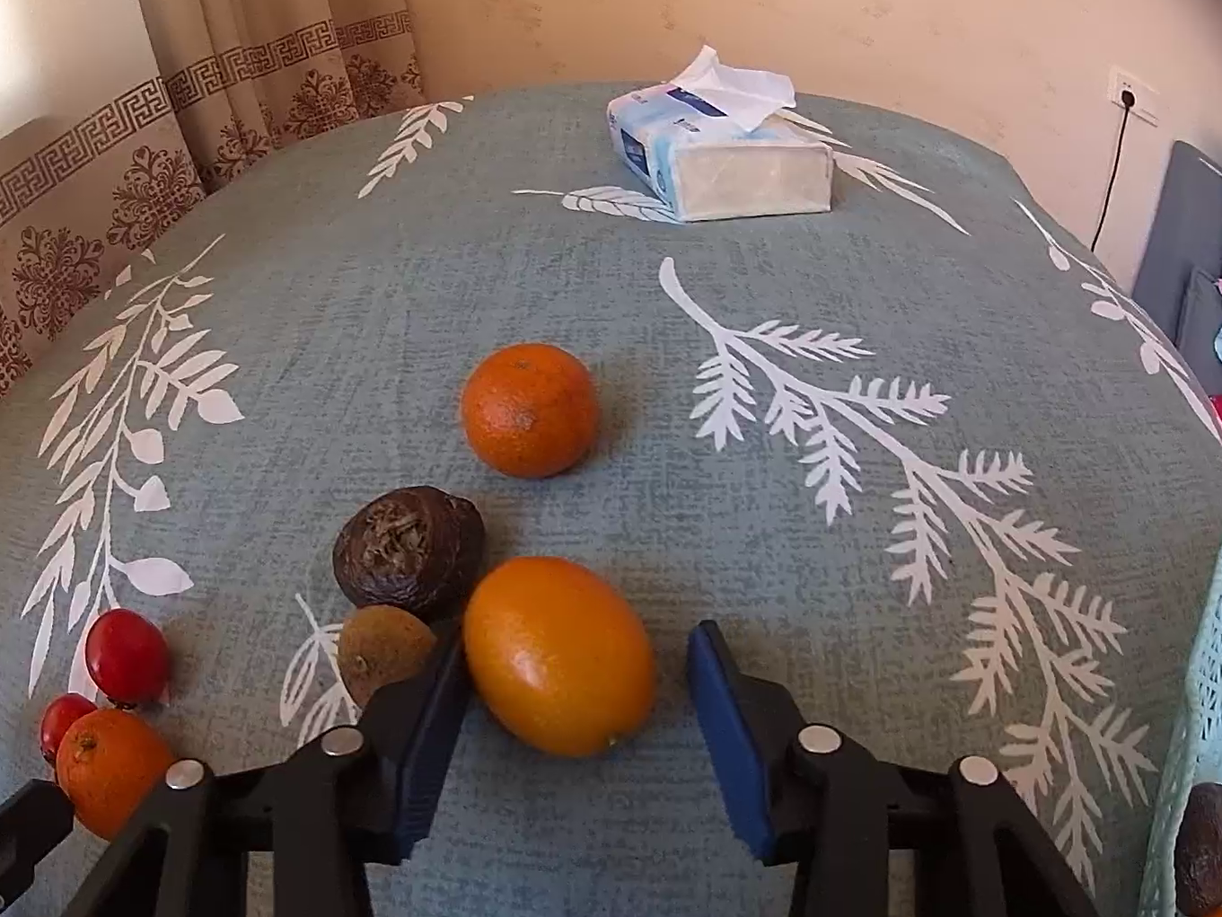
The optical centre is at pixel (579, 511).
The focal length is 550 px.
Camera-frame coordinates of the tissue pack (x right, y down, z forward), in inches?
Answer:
[1.9, -6.6, 8.6]
